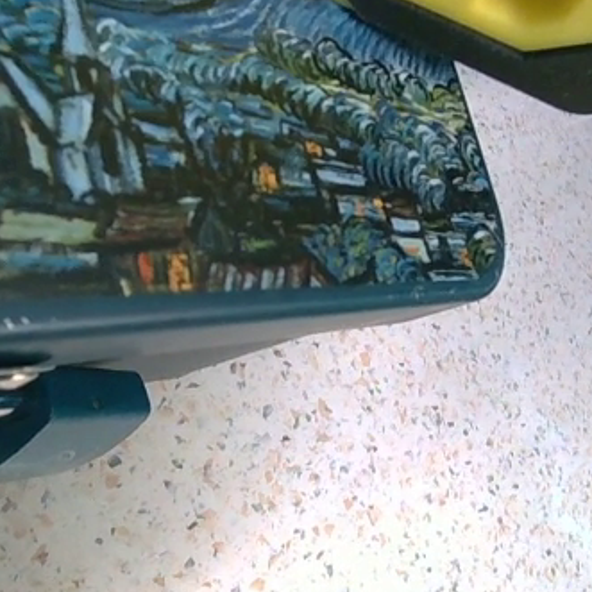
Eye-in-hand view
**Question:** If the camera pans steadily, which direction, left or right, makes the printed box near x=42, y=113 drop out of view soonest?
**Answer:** right

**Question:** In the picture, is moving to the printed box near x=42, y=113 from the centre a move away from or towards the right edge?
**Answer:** away from

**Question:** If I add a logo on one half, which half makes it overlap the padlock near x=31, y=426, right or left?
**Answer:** left

